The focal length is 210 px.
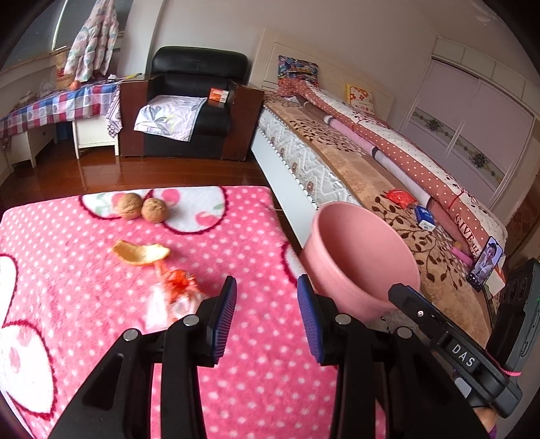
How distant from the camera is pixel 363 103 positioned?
1.72 meters

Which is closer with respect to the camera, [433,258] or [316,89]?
[433,258]

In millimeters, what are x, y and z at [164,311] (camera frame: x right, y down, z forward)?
(-87, 69, 149)

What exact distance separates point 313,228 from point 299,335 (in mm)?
152

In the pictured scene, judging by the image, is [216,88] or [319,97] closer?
[319,97]

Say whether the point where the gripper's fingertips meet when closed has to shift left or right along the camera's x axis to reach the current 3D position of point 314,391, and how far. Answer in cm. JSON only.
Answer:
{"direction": "right", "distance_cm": 4.7}

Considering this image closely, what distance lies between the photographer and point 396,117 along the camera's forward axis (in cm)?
216.7

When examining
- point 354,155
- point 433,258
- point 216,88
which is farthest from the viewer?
point 216,88

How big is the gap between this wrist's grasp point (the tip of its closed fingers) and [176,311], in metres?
0.09

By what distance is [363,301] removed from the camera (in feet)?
0.76

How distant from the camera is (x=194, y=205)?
0.970 feet

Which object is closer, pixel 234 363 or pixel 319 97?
pixel 234 363

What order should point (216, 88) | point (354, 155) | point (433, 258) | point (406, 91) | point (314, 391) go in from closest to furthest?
point (314, 391) → point (433, 258) → point (354, 155) → point (216, 88) → point (406, 91)

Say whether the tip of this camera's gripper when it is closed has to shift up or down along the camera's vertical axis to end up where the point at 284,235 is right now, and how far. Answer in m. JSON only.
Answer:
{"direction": "up", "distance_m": 0.025}

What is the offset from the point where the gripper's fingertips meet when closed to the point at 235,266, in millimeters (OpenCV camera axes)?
(-40, 11, 120)

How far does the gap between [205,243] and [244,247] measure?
5.3cm

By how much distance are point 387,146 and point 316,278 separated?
697mm

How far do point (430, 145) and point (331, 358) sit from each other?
3118 millimetres

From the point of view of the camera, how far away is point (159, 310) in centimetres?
14.9

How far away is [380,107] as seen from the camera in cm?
195.6

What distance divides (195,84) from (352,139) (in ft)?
4.02

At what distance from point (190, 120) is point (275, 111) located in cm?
50.8

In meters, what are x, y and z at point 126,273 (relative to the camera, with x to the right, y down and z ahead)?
(-0.162, 0.051, 0.194)

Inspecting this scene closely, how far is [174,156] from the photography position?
1241 mm

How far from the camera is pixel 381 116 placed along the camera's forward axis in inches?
81.16

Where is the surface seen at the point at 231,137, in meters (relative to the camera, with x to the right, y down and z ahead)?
(-0.245, -0.606, 1.276)

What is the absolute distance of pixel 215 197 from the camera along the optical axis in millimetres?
315
